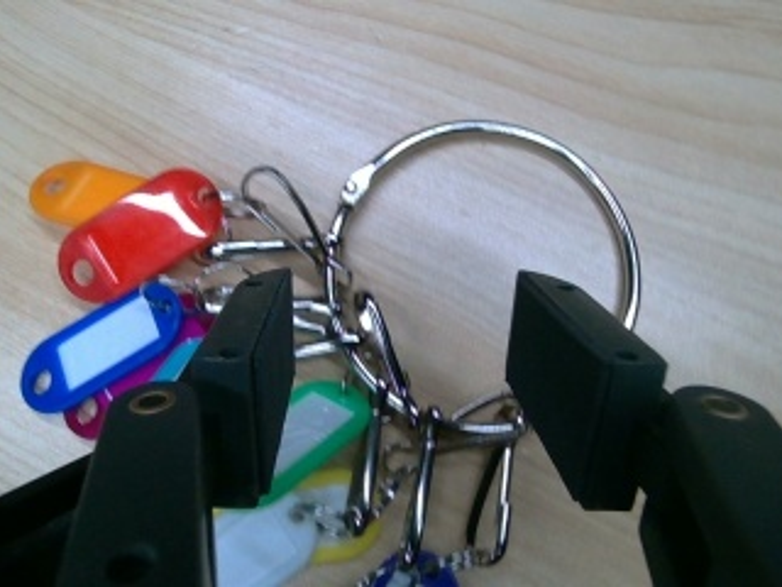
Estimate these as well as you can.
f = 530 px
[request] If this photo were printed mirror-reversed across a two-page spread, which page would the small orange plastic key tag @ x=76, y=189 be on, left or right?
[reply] Right.
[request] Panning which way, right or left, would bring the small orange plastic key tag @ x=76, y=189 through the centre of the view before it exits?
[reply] Left.
